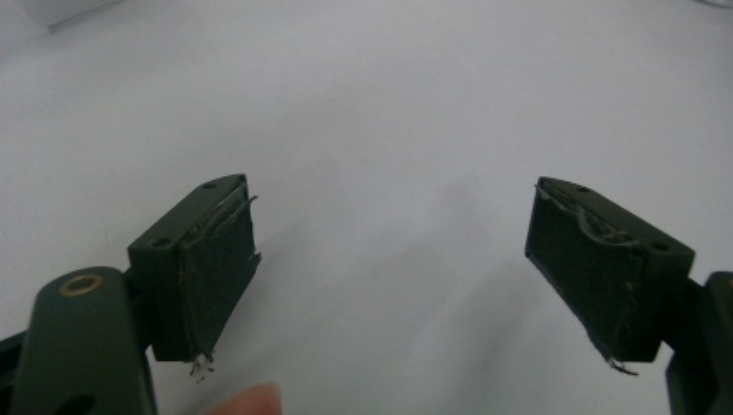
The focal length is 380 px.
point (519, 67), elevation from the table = 0 millimetres.
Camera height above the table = 112 millimetres.
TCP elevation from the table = 20 millimetres.
